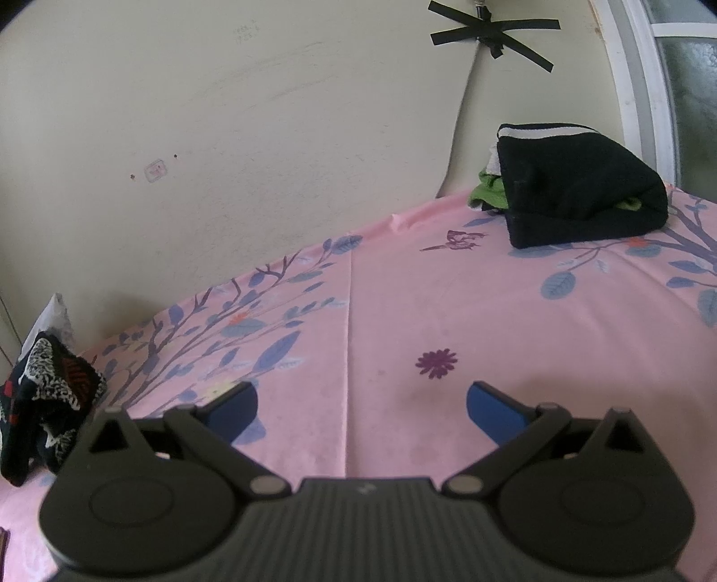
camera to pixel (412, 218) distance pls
roughly 43.8 centimeters

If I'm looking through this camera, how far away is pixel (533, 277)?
roughly 24.1 centimeters

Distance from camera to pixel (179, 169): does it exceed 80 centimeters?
no

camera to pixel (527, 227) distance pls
roughly 27.4 centimeters

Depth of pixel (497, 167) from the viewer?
roughly 36.2 centimeters

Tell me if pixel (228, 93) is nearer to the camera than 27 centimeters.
no

